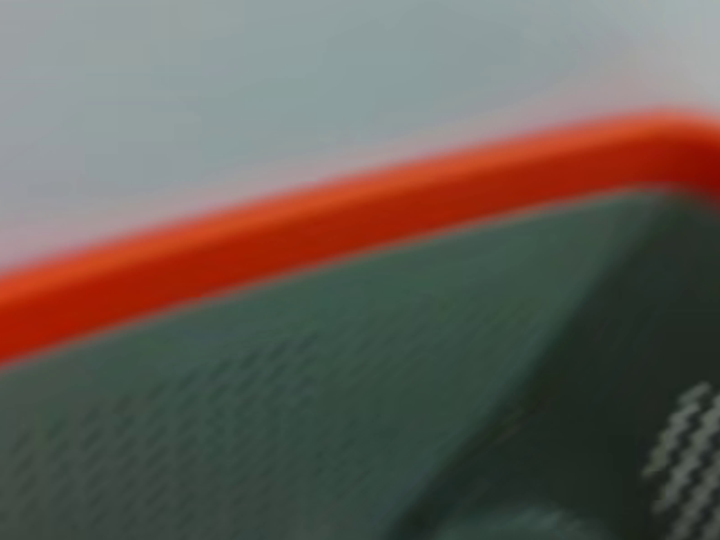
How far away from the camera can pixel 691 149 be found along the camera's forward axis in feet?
1.152

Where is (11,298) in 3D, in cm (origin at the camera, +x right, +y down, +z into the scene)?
(-8.5, 0.7, 26.7)

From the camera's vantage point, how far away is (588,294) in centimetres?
38.5

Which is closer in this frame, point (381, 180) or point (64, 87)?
point (64, 87)

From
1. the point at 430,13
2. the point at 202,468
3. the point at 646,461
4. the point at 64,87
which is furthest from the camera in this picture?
the point at 646,461

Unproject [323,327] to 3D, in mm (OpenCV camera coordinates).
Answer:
(-11, 17, 332)

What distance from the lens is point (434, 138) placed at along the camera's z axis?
323 millimetres

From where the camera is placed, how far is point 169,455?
337mm

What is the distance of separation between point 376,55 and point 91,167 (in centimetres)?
8.1

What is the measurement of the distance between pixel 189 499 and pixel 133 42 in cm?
16.3

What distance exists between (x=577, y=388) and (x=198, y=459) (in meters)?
0.149

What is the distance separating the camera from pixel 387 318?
345mm

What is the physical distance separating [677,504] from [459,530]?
0.084 m

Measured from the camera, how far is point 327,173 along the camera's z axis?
310 millimetres

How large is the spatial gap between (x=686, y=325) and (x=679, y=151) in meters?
0.065

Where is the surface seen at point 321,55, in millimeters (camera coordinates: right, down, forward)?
(-10, -55, 285)

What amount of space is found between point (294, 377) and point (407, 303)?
4.2cm

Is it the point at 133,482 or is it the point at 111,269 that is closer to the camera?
the point at 111,269

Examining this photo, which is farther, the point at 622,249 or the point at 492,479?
the point at 492,479

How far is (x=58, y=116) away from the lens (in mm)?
258

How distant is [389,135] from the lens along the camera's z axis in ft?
1.029

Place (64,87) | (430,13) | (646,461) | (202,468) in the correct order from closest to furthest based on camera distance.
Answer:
(64,87), (430,13), (202,468), (646,461)

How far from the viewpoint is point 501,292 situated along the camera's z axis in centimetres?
36.5
